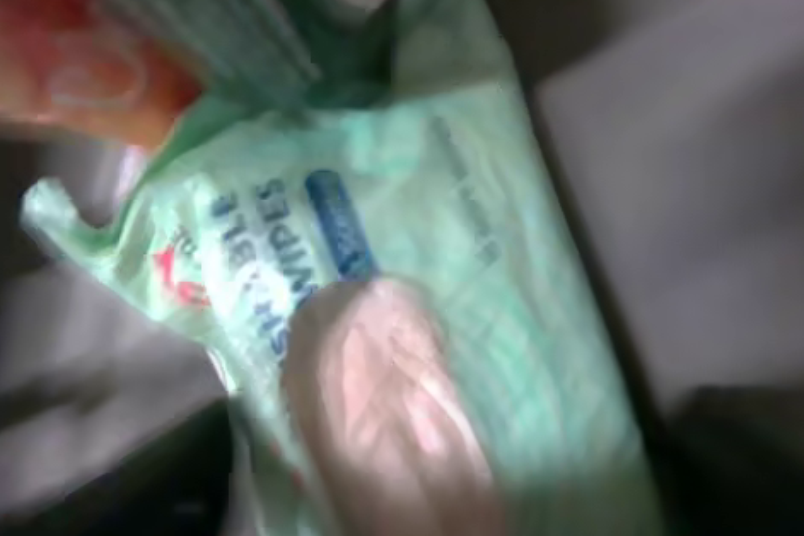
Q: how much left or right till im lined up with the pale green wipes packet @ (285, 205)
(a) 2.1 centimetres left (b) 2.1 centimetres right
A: a
